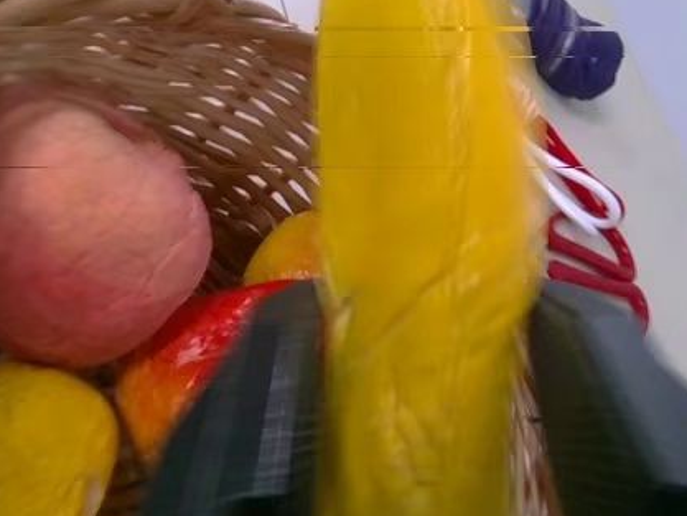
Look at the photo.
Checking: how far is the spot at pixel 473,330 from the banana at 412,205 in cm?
The distance is about 1.8 centimetres.
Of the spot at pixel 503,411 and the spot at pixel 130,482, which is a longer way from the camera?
I'd go with the spot at pixel 130,482.
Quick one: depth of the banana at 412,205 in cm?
Approximately 8.4 centimetres.
